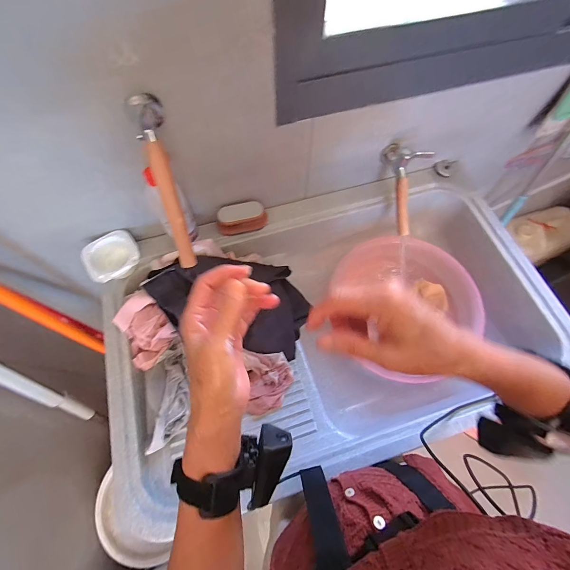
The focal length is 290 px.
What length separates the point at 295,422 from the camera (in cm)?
55.6

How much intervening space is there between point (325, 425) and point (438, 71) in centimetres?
93.4

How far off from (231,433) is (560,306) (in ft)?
2.312

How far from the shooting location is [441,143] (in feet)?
3.010

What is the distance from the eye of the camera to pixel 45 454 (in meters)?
0.734

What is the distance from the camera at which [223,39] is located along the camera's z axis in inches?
16.14

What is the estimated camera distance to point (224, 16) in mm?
388

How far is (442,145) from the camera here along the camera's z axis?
92.3 cm

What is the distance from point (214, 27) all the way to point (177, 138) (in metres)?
0.180

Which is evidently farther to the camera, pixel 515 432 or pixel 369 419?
pixel 369 419

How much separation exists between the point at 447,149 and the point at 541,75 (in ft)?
0.918

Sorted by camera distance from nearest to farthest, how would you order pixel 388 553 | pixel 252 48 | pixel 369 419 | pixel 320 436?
pixel 388 553, pixel 252 48, pixel 320 436, pixel 369 419

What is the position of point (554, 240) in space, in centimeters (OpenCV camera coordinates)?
(112.7, -18.6, 123.5)

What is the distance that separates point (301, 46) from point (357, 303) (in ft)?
1.323

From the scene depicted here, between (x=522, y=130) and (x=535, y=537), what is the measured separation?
916 mm

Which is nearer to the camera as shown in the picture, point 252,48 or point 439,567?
point 439,567

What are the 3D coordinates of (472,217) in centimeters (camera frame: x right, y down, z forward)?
(46.1, -16.5, 72.4)

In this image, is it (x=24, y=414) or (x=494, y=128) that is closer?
(x=24, y=414)

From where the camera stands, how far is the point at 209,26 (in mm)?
401

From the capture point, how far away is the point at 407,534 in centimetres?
25.3

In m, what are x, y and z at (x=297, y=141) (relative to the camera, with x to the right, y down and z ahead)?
(0.023, -0.268, 0.551)

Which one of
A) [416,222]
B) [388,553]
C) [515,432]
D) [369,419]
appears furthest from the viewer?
[416,222]

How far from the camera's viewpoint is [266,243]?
31.27 inches
